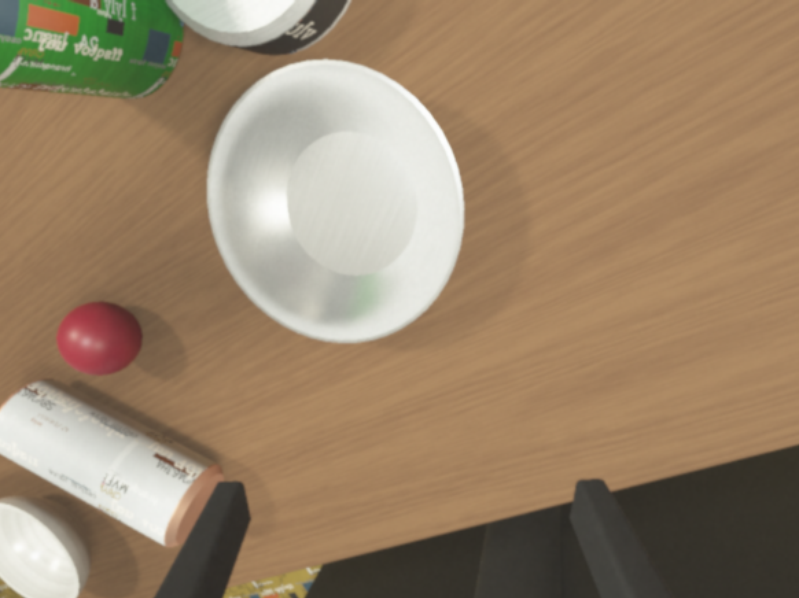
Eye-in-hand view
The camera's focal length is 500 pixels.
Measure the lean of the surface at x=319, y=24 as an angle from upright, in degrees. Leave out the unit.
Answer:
0
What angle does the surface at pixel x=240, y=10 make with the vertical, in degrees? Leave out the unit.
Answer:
90
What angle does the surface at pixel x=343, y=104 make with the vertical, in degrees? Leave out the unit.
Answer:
47
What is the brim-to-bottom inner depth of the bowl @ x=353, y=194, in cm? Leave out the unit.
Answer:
2.6
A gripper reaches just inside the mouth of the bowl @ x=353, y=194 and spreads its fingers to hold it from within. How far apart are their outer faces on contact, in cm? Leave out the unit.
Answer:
11.3
